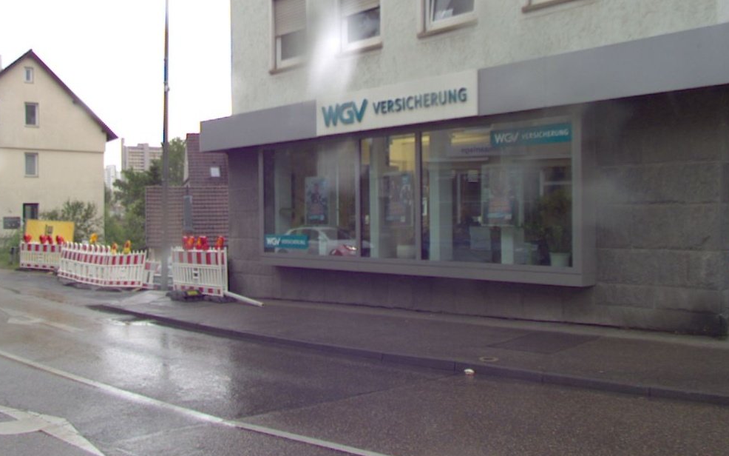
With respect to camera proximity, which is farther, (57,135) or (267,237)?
(57,135)

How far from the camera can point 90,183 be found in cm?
4288

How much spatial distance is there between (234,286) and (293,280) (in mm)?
1850

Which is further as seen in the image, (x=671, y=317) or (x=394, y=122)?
(x=394, y=122)

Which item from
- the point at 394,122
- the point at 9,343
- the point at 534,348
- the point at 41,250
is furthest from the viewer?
the point at 9,343

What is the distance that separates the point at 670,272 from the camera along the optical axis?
9994 mm

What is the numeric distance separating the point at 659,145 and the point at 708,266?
1.56 metres

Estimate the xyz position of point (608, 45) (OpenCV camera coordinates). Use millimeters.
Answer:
(2978, -2202, 9770)

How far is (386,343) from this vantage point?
9.98m

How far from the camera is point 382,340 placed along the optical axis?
10372 mm

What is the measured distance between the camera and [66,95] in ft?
137

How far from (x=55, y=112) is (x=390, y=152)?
34097 mm

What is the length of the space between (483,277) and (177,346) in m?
7.87

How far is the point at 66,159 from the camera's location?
41930mm

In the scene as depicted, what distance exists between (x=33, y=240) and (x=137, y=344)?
1197 centimetres

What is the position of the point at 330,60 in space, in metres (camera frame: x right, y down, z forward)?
(-0.65, -3.05, 13.84)

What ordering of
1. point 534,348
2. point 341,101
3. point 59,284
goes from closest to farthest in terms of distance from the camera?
point 534,348 → point 341,101 → point 59,284

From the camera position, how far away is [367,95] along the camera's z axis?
12.4m

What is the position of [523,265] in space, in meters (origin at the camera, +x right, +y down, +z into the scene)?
(2.17, 0.50, 10.85)

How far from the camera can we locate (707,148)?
9.61m

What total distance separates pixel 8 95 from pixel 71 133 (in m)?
4.16

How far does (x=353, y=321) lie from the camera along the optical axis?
12047 millimetres

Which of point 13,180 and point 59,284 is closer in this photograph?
point 59,284
